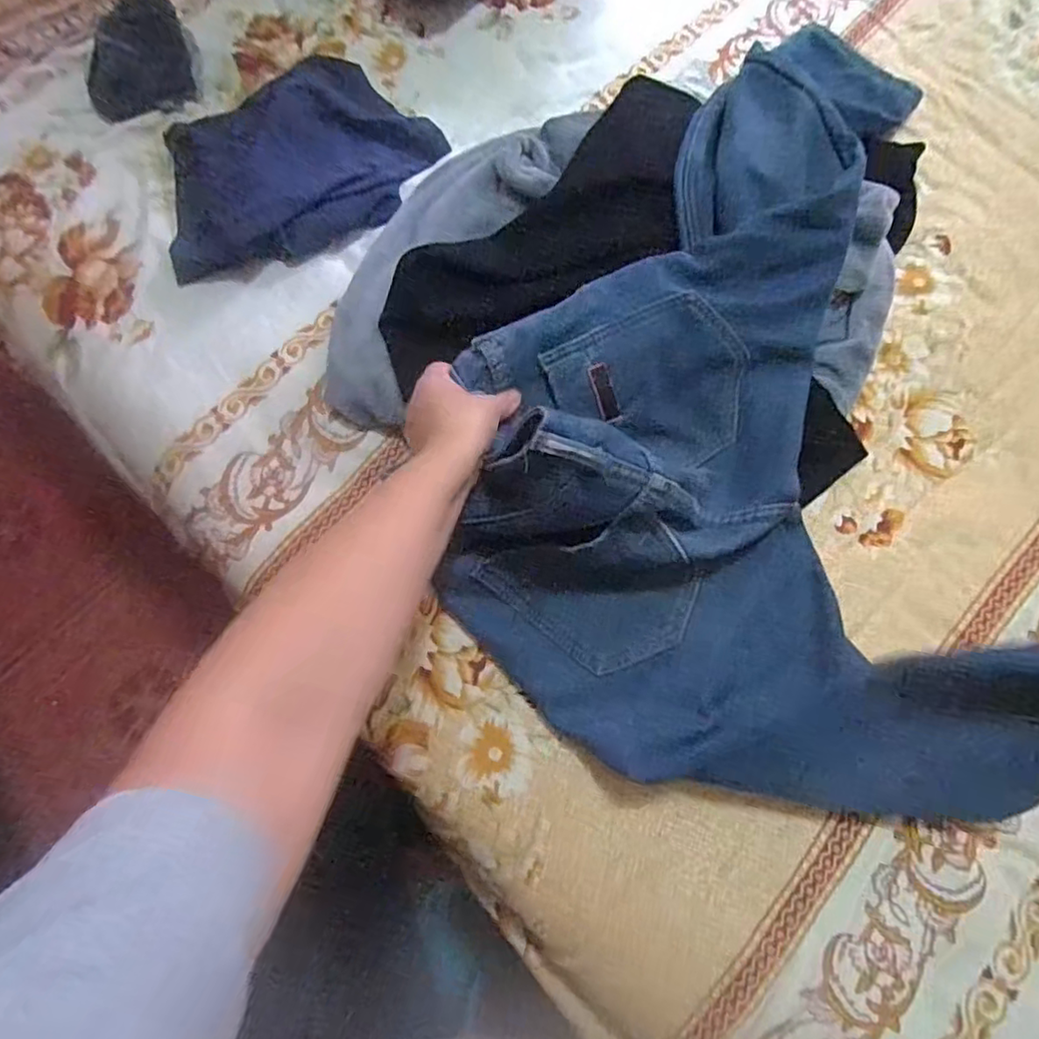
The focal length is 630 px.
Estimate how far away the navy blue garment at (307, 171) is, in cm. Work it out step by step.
Edges: (172, 265), (440, 130)
Physical span ≈ 30.3 cm
Apparent span = sqrt((440 - 172)^2 + (265 - 130)^2) = 300 px
Depth = focal length * physical span / apparent span = 630 * 30.3 / 300 = 63.6 cm
